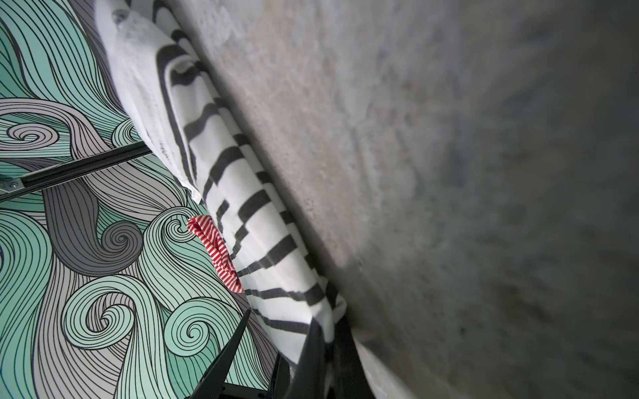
- camera to pixel column 244, row 238 distance pls
1. 4 cm 2. 10 cm 3. 21 cm
- 2
- Of the two, pixel column 334, row 236 and pixel column 115, row 232, which one is farther back?
1. pixel column 334, row 236 2. pixel column 115, row 232
- 2
- When you look at this picture and think about how far things are from the camera, which would you say is nearer, pixel column 161, row 357 or pixel column 188, row 130?
1. pixel column 161, row 357 2. pixel column 188, row 130
- 2
- which one closer to camera, pixel column 257, row 248 or pixel column 175, row 159?
1. pixel column 257, row 248 2. pixel column 175, row 159
- 1
